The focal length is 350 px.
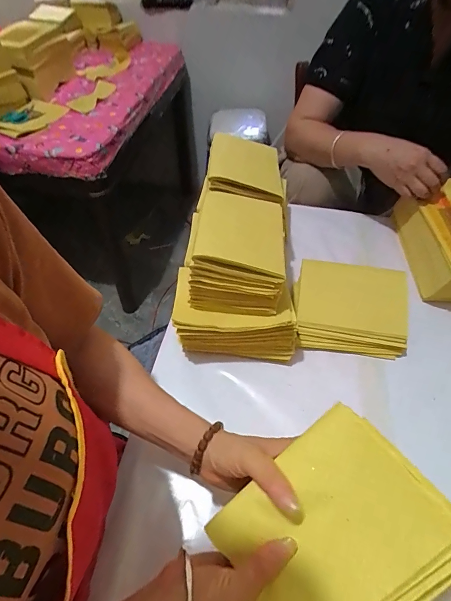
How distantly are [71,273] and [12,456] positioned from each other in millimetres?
184

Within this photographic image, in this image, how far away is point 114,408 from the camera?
1.167 ft

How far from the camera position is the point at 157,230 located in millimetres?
2119

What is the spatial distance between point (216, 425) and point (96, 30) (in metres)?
1.851

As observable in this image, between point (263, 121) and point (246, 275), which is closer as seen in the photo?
point (246, 275)

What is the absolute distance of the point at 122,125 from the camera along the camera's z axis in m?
1.155

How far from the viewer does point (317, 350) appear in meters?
0.541

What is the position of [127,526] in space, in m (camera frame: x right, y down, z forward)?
(-0.115, 0.264, 0.409)

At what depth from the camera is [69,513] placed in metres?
0.204

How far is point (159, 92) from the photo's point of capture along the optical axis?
145.7 cm

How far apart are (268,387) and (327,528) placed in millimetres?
241

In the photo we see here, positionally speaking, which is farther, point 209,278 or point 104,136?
point 104,136

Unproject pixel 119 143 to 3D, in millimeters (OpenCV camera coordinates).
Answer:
(-350, -518, 1158)

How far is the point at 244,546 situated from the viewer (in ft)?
0.926

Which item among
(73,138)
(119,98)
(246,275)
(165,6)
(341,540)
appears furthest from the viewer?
(165,6)

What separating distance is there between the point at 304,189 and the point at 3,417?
786mm

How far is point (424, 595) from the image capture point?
230mm

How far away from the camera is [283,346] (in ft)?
1.641

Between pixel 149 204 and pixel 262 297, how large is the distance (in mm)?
1826

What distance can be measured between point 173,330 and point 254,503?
27.7cm

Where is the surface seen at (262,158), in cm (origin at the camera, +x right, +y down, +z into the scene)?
(6.4, -24.5, 60.3)

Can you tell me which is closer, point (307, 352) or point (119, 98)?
point (307, 352)

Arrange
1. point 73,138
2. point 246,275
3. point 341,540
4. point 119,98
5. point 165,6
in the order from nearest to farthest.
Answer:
point 341,540 < point 246,275 < point 73,138 < point 119,98 < point 165,6
